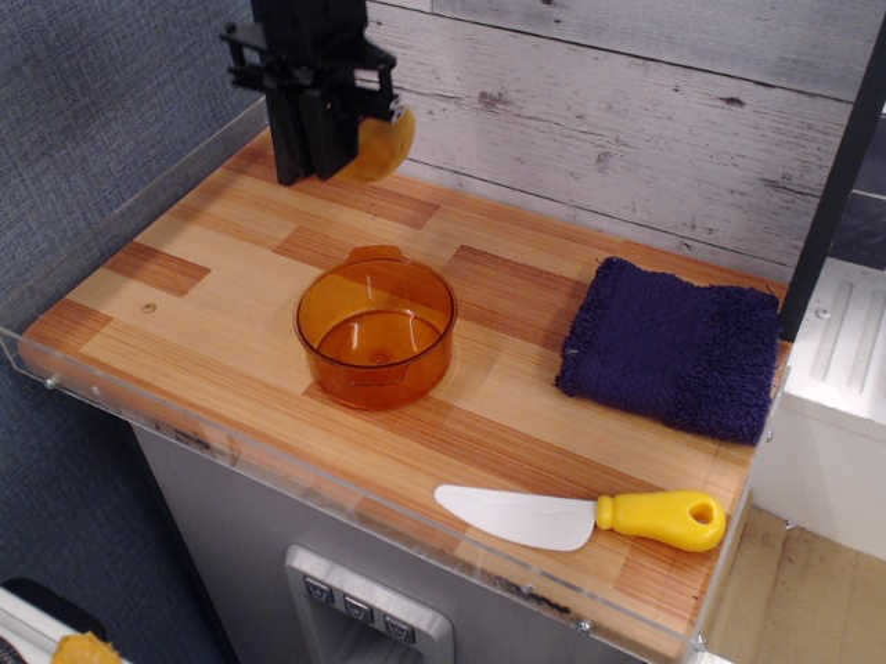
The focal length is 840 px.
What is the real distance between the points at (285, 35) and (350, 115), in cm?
5.4
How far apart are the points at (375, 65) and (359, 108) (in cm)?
2.8
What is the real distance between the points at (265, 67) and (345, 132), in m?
0.052
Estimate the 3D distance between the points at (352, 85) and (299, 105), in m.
0.034
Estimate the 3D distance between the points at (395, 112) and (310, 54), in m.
0.046
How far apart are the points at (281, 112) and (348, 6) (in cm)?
6.0
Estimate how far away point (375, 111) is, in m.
0.392
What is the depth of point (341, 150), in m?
0.430
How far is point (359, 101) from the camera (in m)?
0.394
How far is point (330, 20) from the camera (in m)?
0.389
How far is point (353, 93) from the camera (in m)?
0.394
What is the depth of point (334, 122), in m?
0.404
